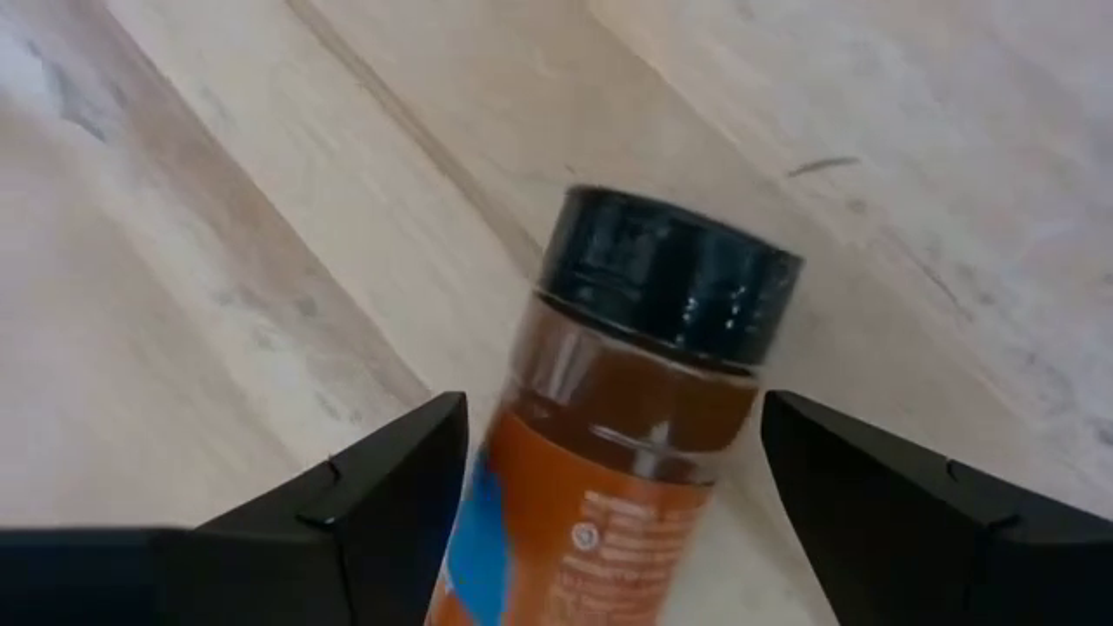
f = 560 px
**narrower than 3.5 centimetres, the black lid?**
Yes.

**How long is the black lid in actual size in cm?**
Approx. 3.9 centimetres.

**How far away from the viewer does the black lid sit in cm?**
Approx. 8.3 centimetres.

